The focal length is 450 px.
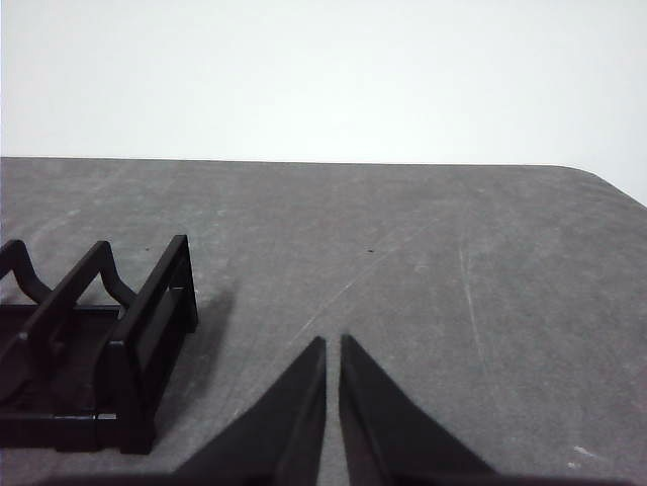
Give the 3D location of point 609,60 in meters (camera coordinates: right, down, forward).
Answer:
(0.396, -0.259, 0.651)

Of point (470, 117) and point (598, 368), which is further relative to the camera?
point (470, 117)

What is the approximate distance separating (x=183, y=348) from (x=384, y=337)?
149mm

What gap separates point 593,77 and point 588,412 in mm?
552

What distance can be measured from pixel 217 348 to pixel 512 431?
8.01 inches

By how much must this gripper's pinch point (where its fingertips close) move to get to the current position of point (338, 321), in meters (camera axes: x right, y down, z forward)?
(0.004, 0.035, 0.243)

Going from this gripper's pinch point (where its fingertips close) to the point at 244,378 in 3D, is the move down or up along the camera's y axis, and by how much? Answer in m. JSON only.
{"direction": "down", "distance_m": 0.063}

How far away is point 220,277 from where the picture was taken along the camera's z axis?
16.48 inches

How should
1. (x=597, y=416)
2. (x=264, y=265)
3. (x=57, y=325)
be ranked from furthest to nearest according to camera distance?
1. (x=264, y=265)
2. (x=597, y=416)
3. (x=57, y=325)

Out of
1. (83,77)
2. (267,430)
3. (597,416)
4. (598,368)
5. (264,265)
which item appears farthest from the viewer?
(83,77)

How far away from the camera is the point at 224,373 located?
1.024ft

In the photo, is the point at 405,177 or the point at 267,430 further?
the point at 405,177

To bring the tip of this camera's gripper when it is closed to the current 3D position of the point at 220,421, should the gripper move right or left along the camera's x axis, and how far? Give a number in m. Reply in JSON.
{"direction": "left", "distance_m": 0.068}

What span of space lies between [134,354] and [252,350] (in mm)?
108

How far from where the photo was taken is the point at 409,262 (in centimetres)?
45.3

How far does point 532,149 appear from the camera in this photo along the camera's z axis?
712 mm

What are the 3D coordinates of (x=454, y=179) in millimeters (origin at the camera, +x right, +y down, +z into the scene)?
(182, -92, 677)

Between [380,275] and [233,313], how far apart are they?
0.141 meters

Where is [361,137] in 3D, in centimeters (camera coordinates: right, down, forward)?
(4.6, -16.1, 70.3)

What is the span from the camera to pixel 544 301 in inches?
15.73

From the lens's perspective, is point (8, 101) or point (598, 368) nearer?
point (598, 368)

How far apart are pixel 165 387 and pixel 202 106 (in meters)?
0.498

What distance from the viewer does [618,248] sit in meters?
0.494

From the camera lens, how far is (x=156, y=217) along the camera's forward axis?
527mm

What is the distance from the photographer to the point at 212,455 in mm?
71

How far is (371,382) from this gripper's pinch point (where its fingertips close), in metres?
0.031

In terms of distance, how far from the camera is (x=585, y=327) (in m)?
0.368
